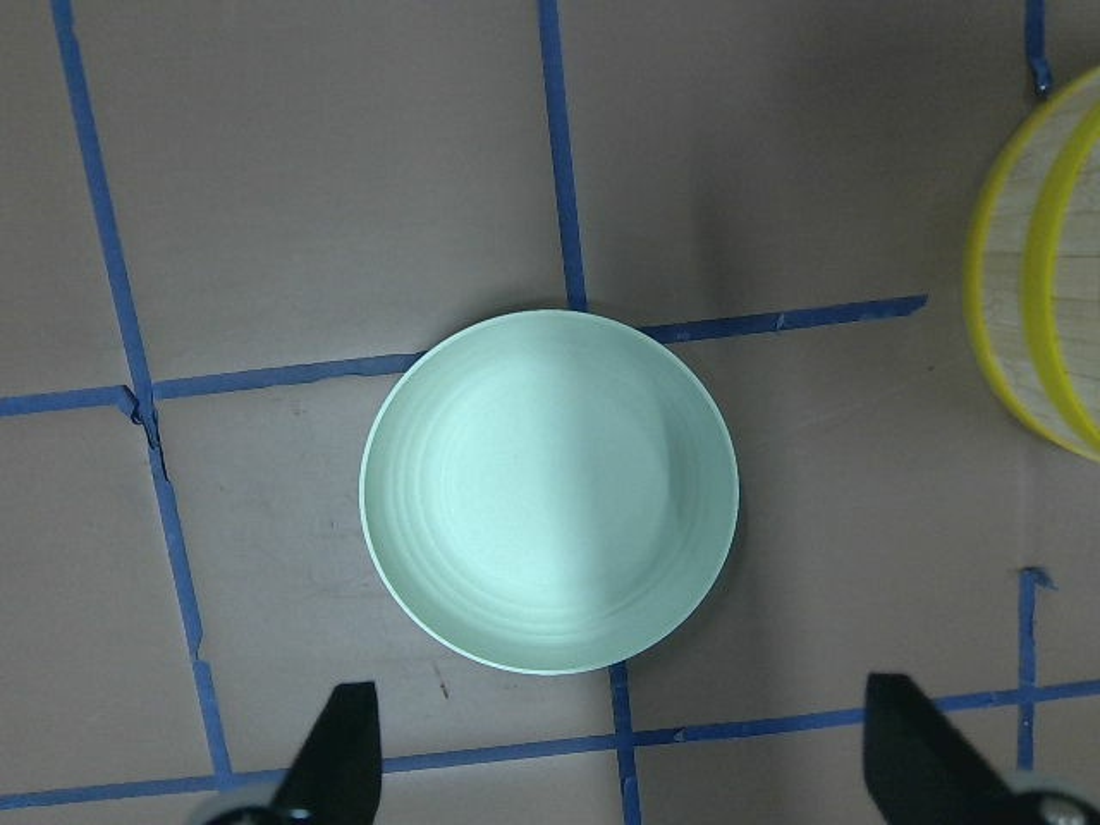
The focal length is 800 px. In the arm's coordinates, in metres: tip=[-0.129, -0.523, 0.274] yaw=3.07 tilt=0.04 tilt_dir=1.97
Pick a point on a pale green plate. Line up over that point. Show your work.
Pale green plate: at (547, 480)
Where the gripper would land: (572, 445)
Offset right in the picture ≈ -0.014 m
Offset up in the picture ≈ -0.020 m
Picture right, in the arm's axes = (cos(yaw), sin(yaw)) = (cos(3.07), sin(3.07)) = (-0.997, 0.072)
Picture up, in the arm's axes = (-sin(yaw), cos(yaw)) = (-0.072, -0.997)
Move = offset right × picture right + offset up × picture up = -0.014 × (-0.997, 0.072) + (-0.020) × (-0.072, -0.997) = (0.015, 0.019) m
New position = tip + move = (-0.129, -0.523) + (0.015, 0.019) = (-0.114, -0.504) m
Distance to move = √(0.015² + 0.019²) = 0.024 m
Already lined up (within 0.02 m)? 0.024 ≥ 0.02, so no
